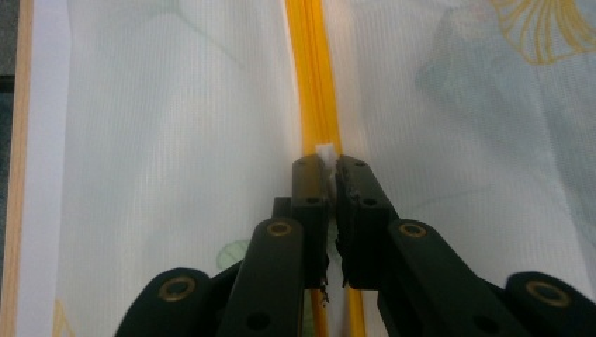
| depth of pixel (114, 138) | 128mm |
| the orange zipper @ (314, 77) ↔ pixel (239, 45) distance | 45mm |
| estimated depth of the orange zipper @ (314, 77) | 105mm |
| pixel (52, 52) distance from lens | 126mm |
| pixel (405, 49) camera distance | 133mm |
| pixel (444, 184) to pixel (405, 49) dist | 61mm |
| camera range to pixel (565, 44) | 128mm |
